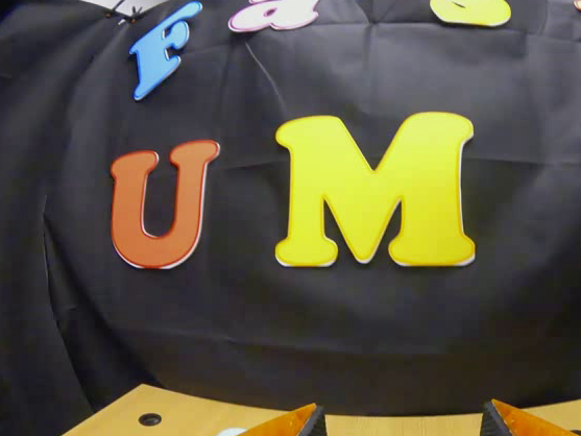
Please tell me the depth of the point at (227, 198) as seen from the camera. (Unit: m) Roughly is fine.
0.62
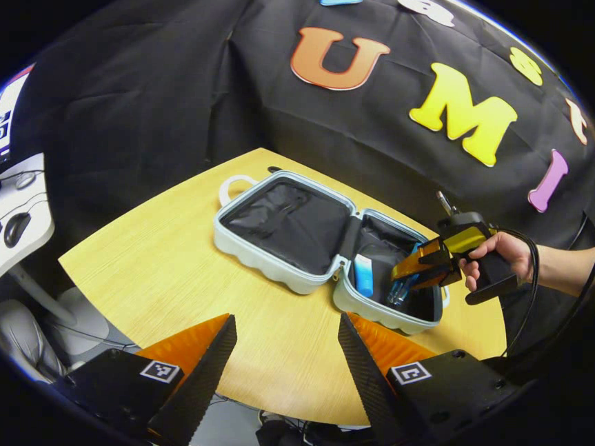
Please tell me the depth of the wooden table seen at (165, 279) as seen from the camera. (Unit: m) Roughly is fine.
0.28
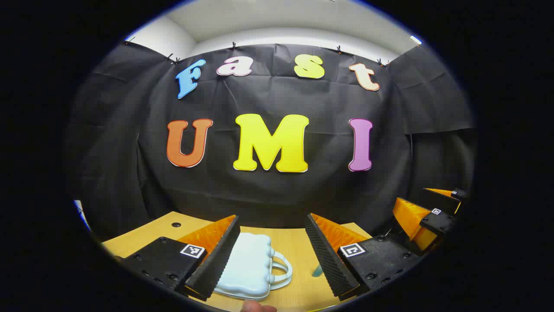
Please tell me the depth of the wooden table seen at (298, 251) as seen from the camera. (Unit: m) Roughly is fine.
0.43
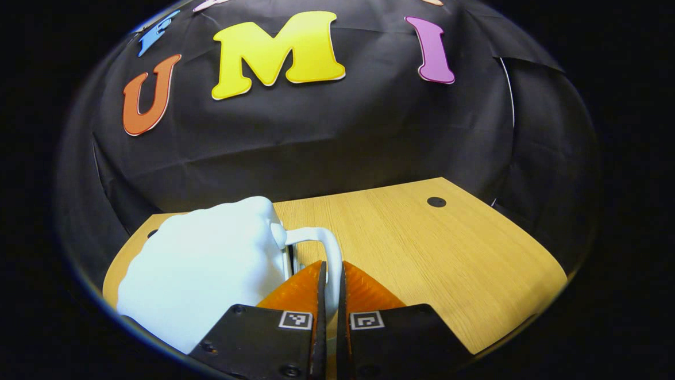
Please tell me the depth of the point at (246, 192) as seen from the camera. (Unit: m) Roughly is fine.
0.47
